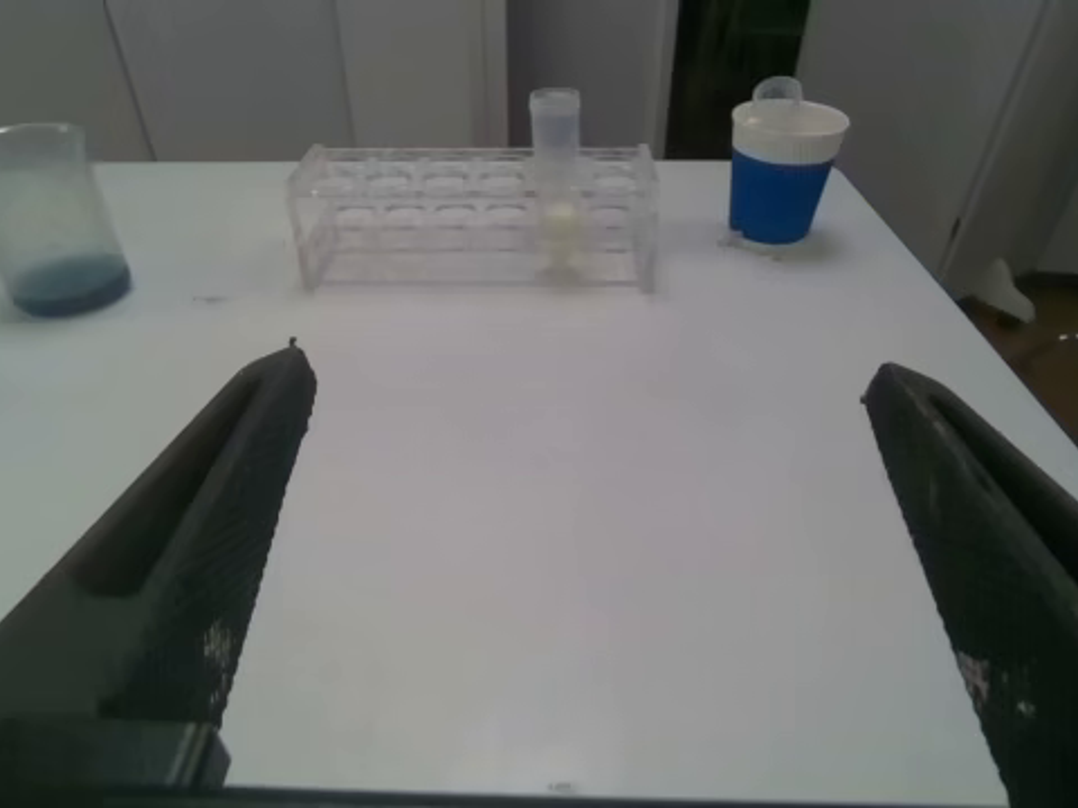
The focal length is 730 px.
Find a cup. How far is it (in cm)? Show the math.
Pixel: (791, 131)
Endpoints: (746, 238), (801, 89)
Apparent span = √((801 − 746)² + (238 − 89)²) = 159 px
Actual span ≈ 10.6 cm
Distance = focal length × actual span / apparent span = 730 × 10.6 / 159 = 48.7 cm
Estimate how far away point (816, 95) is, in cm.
146.9
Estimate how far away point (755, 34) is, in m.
2.441
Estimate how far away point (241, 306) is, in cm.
48.3
